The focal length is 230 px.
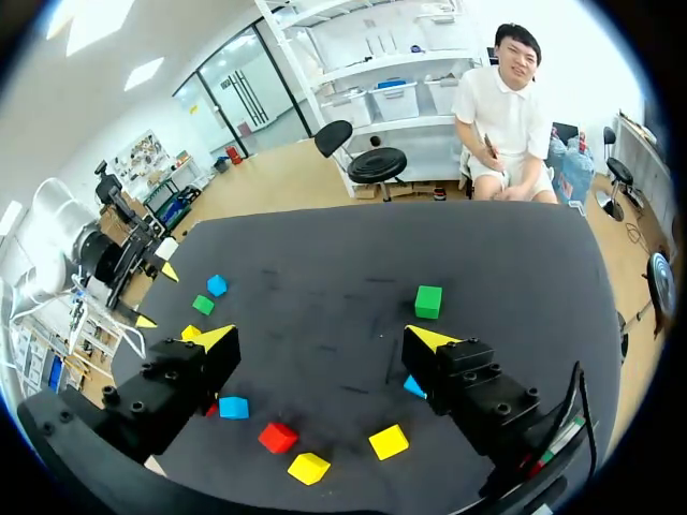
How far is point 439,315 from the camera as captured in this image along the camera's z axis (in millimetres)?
253

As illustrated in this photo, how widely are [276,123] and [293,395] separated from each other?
3986 mm

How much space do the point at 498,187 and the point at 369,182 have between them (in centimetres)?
60.4

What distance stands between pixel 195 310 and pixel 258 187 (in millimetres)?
2614

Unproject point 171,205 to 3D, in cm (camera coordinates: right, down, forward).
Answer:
(-288.9, -80.2, 341.3)

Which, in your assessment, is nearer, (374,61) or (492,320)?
(492,320)

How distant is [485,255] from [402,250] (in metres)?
0.136

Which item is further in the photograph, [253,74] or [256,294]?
[253,74]

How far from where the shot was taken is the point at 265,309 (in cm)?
37.1

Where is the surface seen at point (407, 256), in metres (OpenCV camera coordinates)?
(0.123, 0.013, 0.336)

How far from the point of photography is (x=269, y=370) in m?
0.287

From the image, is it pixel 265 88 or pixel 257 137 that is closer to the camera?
pixel 265 88

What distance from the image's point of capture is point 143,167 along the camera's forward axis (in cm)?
307.1

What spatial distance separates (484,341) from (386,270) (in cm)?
17.8

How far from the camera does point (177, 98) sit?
3.214 meters

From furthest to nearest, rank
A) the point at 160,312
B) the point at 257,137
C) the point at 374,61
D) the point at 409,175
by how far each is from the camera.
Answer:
the point at 257,137, the point at 409,175, the point at 374,61, the point at 160,312

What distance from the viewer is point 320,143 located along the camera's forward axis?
41.16 inches

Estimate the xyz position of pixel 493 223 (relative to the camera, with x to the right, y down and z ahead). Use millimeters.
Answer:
(277, -42, 305)

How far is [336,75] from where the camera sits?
111.8cm

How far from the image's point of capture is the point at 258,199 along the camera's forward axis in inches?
100.22

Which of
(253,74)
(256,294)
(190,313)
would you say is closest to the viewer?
(256,294)

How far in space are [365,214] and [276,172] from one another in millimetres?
2778

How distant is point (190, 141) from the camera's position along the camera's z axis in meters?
3.845
